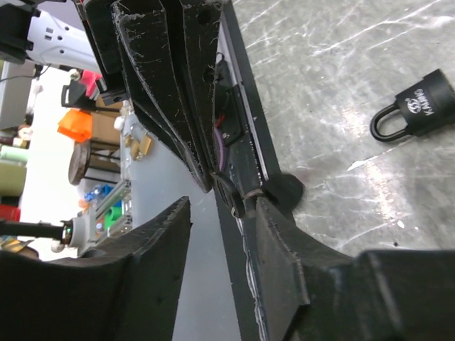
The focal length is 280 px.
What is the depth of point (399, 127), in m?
0.327
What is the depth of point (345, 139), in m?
0.376
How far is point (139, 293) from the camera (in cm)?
6.9
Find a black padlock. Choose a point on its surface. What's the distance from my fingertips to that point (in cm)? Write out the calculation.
Where the fingertips would meet: at (222, 203), depth ~ 14.9 cm
Black padlock: at (425, 104), depth ~ 28.7 cm
Ahead = object depth - fingertip depth = 28.7 - 14.9 = 13.8 cm
Right of the fingertips ~ 20.6 cm
Down from the fingertips ~ -8.5 cm
Distance = sqrt(ahead**2 + right**2 + down**2) = sqrt(13.8**2 + 20.6**2 + (-8.5)**2) = 26.2 cm
